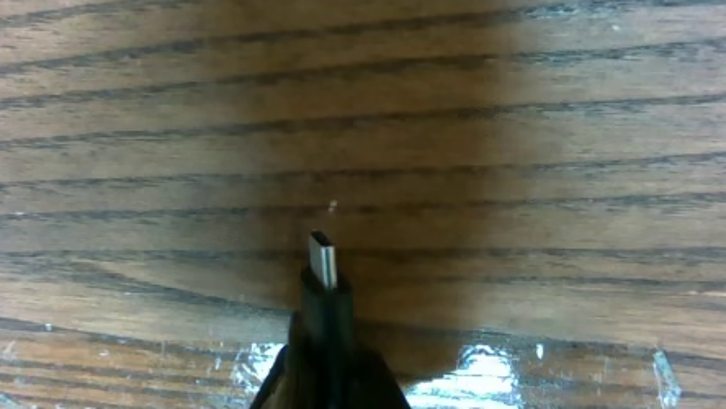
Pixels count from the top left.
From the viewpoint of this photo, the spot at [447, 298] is 93 millimetres away.
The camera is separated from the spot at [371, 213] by 89 millimetres.
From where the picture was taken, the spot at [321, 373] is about 85 millimetres away.
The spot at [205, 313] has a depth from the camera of 98 millimetres.
